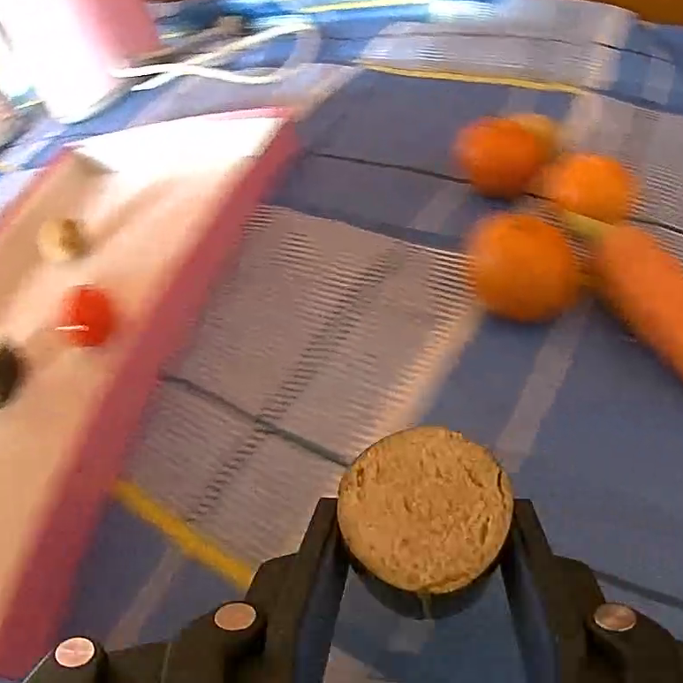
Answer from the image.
1. If you edit the photo so the carrot and the red tomato near (x=88, y=315) trade places, would the red tomato near (x=88, y=315) then be on the right or left of the carrot?
right
2. If you moved straight from the lens to each object at the same pace, which trip, to the carrot or the small beige round fruit near (x=427, y=499), would be quicker?
the small beige round fruit
3. Which half of the photo, right or left, would you crop off to get rid of the red tomato near (x=88, y=315)?
left
4. An instruction says 'move ___ from the small beige round fruit near (x=427, y=499) to reach the carrot' in the camera's view. Which word would make it wrong, left or right?
left
5. In a camera frame with z pointing forward, is the z-offset from the small beige round fruit near (x=427, y=499) to the carrot positive or negative?
positive
